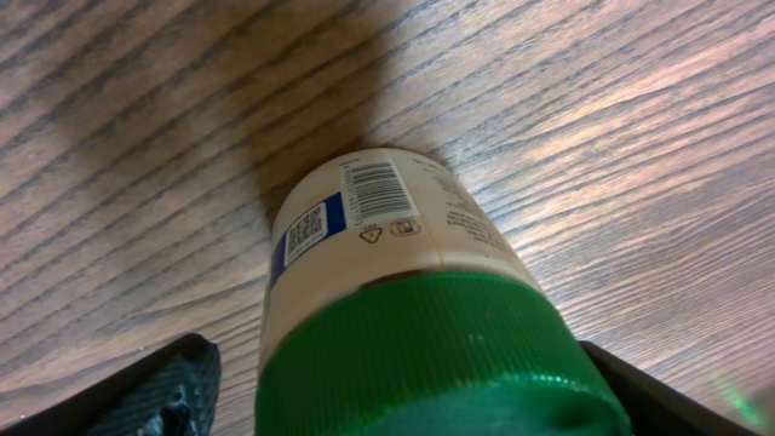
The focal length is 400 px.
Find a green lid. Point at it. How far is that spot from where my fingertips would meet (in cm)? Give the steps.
Where the fingertips would meet: at (384, 358), depth ≈ 9.5 cm
Green lid: at (440, 355), depth ≈ 5.4 cm
Ahead = object depth − fingertip depth = 5.4 − 9.5 = -4.1 cm
Right of the fingertips ≈ 0.8 cm
Down from the fingertips ≈ -1.5 cm
Straight-line distance = √(ahead² + right² + down²) = √((-4.1)² + 0.8² + (-1.5)²) = 4.4 cm
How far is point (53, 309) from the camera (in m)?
0.13
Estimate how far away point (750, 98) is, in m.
0.14
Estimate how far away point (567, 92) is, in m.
0.12
